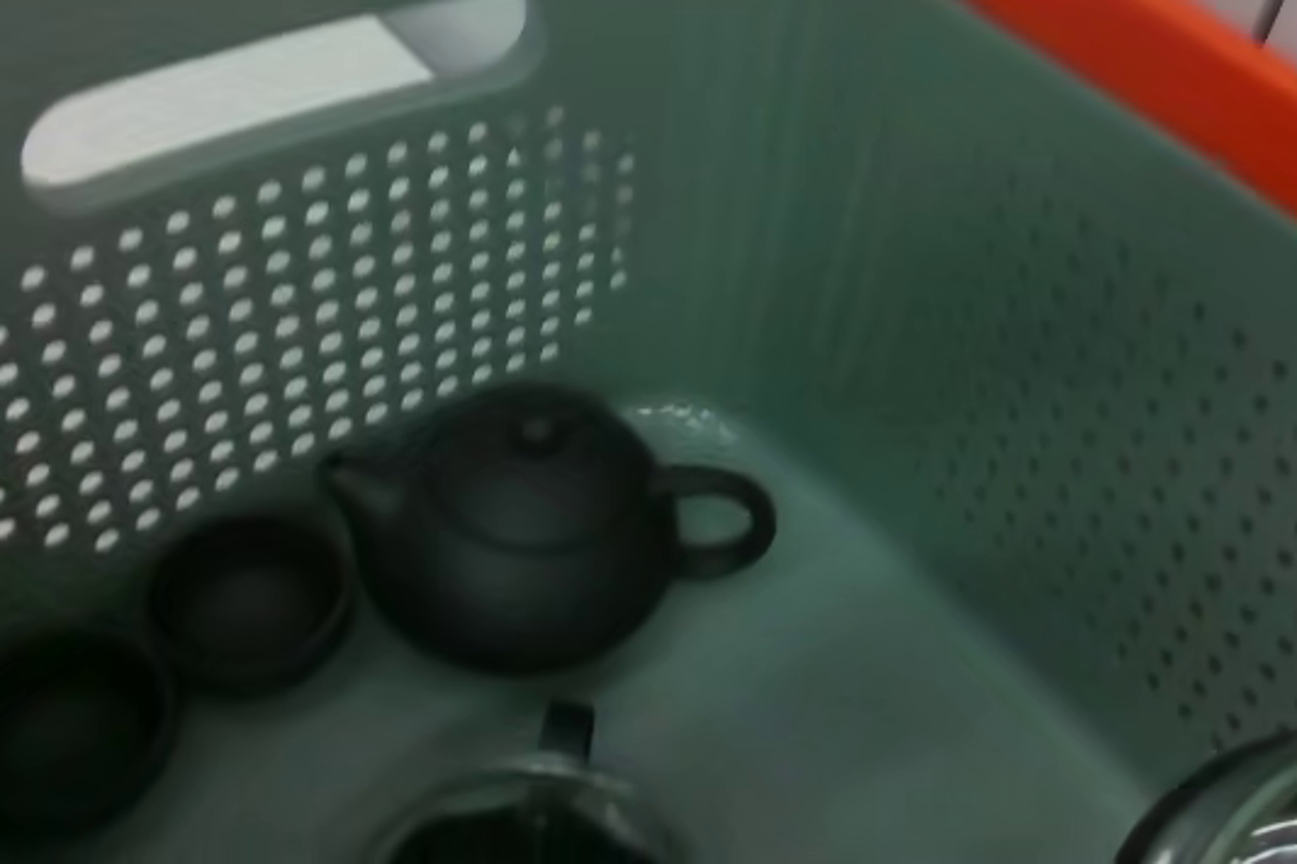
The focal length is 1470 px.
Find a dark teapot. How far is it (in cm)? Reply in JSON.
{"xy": [519, 543], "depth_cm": 32.8}
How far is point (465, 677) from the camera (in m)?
0.353
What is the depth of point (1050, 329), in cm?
32.4
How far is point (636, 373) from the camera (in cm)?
41.4
